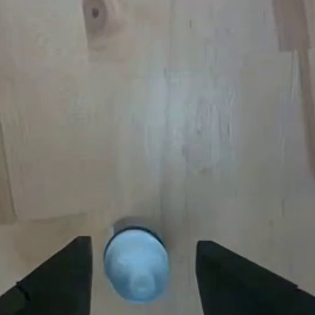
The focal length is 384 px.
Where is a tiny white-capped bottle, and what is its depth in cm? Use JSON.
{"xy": [136, 264], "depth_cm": 10.7}
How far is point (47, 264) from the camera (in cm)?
8.7
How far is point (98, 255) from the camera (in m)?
0.135
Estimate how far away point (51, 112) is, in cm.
13.1
